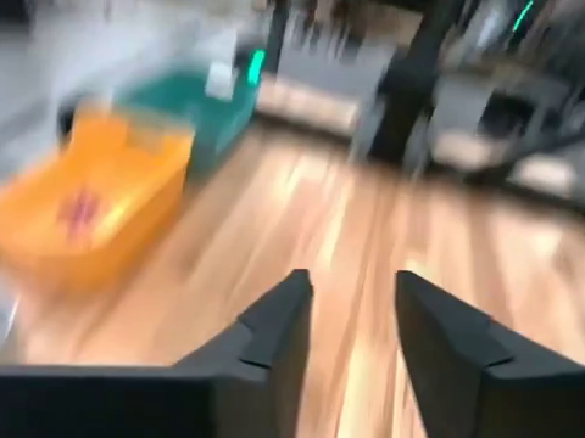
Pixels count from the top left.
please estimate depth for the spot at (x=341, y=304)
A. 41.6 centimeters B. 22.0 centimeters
A. 41.6 centimeters
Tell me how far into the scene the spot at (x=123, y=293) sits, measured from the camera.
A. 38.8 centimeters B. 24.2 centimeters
A. 38.8 centimeters
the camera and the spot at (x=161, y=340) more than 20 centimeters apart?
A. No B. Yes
B. Yes
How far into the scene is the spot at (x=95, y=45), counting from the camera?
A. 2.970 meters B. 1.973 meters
A. 2.970 meters
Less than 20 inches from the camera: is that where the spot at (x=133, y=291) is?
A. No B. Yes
B. Yes
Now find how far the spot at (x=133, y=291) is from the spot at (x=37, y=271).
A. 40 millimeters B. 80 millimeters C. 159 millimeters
B. 80 millimeters
